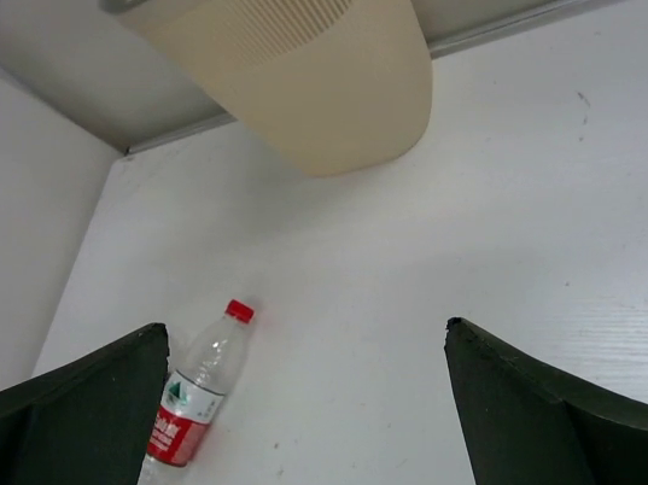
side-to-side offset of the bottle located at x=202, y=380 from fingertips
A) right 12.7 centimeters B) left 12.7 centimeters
B

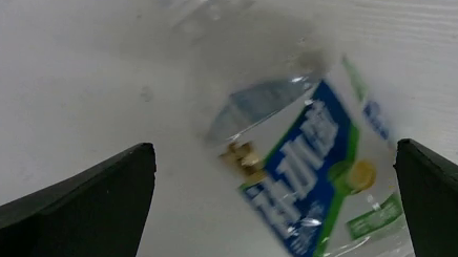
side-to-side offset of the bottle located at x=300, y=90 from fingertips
right 1.1 centimeters

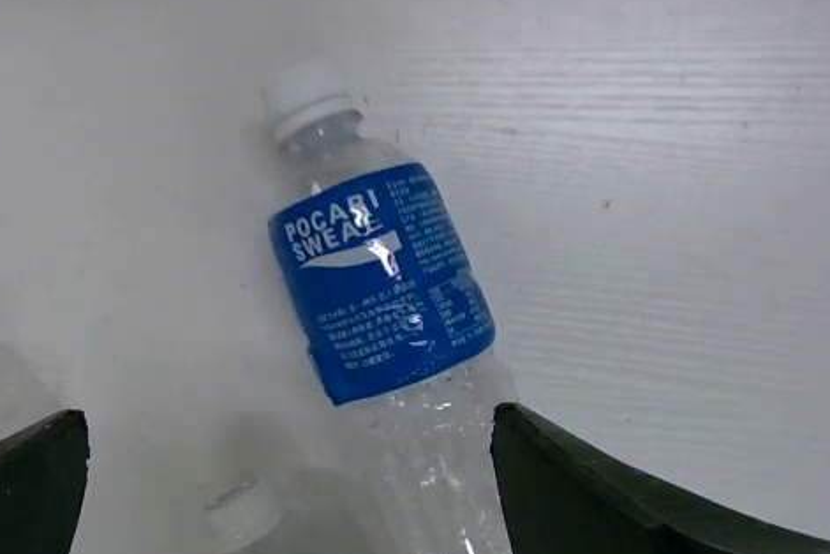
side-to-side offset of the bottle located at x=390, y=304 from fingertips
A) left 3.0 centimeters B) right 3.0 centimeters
B

